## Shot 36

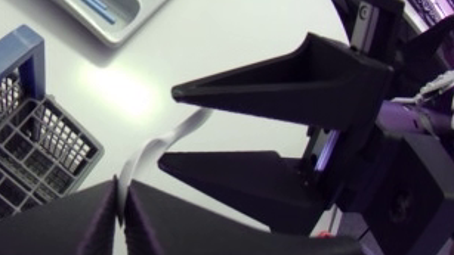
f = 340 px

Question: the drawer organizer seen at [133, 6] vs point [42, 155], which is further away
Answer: the drawer organizer seen at [133, 6]

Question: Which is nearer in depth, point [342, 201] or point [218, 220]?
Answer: point [218, 220]

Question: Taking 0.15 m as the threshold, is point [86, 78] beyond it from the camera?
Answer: yes

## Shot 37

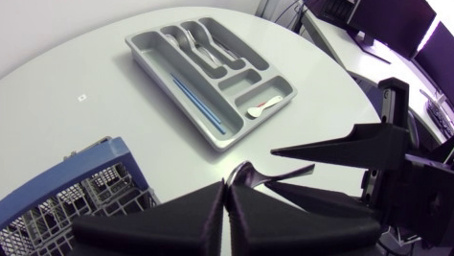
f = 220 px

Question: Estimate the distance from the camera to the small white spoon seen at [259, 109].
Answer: about 0.485 m

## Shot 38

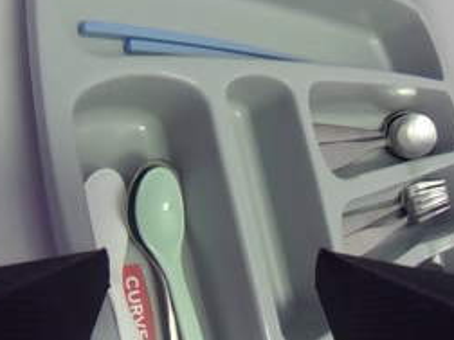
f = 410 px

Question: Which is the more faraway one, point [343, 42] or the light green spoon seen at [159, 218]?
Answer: point [343, 42]

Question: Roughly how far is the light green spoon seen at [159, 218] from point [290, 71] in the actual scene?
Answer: about 0.096 m

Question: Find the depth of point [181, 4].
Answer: about 0.222 m

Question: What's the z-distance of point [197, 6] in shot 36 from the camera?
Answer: about 0.520 m

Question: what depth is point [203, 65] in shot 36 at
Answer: about 0.480 m

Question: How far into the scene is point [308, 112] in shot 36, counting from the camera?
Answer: about 0.140 m

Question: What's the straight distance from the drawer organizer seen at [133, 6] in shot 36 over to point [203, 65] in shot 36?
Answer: about 0.130 m

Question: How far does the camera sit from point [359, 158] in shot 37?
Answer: about 0.116 m

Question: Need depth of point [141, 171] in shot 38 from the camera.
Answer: about 0.168 m

